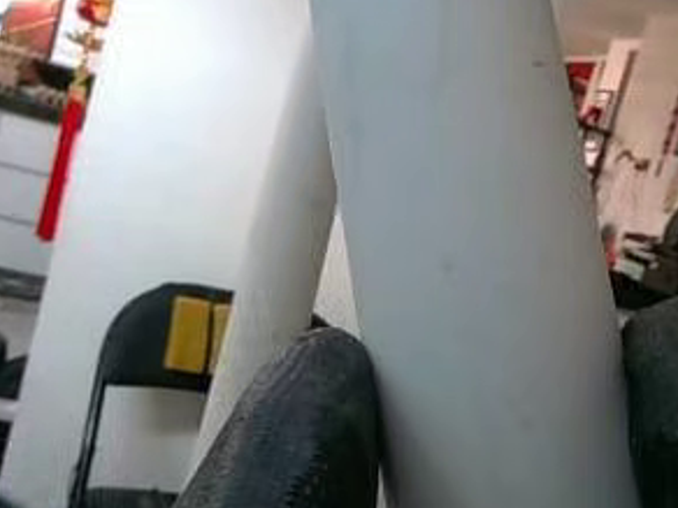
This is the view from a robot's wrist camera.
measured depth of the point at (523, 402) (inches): 3.4
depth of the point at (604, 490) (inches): 3.2
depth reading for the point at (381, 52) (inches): 3.6
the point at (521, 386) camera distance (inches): 3.4
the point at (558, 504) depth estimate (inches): 3.2
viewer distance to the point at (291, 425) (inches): 3.0
